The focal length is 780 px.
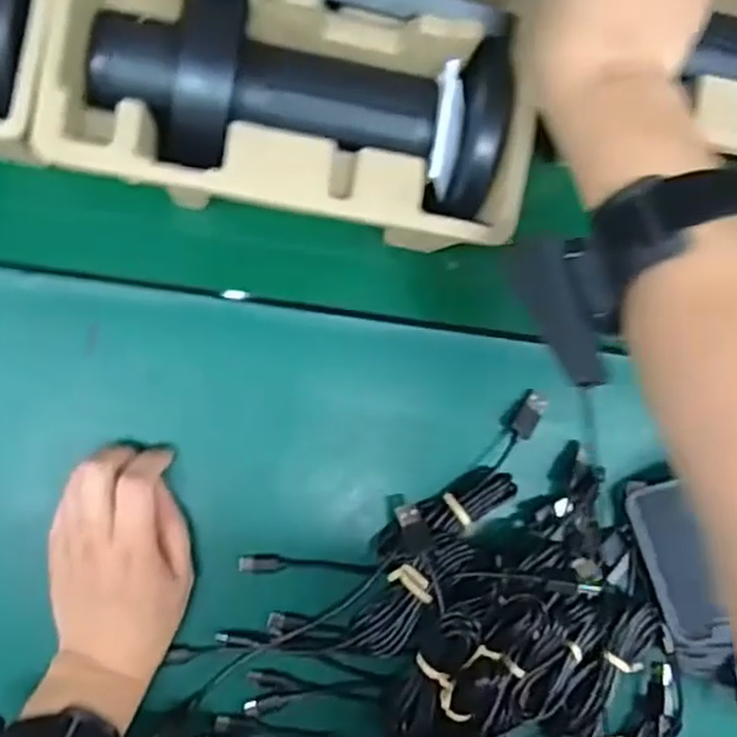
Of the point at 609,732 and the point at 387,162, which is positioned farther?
the point at 609,732

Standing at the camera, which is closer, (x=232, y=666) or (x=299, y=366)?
(x=232, y=666)

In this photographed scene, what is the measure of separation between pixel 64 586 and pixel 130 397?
124mm

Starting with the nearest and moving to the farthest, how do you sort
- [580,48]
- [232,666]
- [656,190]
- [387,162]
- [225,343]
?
1. [656,190]
2. [580,48]
3. [387,162]
4. [232,666]
5. [225,343]

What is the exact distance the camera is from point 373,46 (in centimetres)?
40.1

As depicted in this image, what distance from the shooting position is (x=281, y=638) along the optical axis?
0.459 m

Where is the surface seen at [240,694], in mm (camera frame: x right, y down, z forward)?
(-76, 193, 456)

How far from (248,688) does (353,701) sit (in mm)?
64

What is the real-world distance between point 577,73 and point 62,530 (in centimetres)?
33.7

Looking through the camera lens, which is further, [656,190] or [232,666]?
[232,666]

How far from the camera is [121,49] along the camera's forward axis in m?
0.367

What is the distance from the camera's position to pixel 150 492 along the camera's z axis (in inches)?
16.27

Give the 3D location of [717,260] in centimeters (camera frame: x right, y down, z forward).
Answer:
(12.1, -3.7, 27.7)

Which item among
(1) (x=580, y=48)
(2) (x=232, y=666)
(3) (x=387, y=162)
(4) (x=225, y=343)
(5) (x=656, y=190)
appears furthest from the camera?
(4) (x=225, y=343)

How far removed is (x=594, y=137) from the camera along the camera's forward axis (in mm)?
320

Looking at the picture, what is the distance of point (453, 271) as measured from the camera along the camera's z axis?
490mm

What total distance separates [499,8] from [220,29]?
14.3 centimetres

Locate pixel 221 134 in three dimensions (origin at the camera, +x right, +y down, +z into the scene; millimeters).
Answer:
(-68, -108, 361)

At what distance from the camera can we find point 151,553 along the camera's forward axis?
1.340 ft

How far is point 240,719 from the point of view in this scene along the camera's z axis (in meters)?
0.456

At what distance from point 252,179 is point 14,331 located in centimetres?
19.2

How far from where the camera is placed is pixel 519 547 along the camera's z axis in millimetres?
487

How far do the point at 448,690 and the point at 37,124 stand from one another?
35.4cm
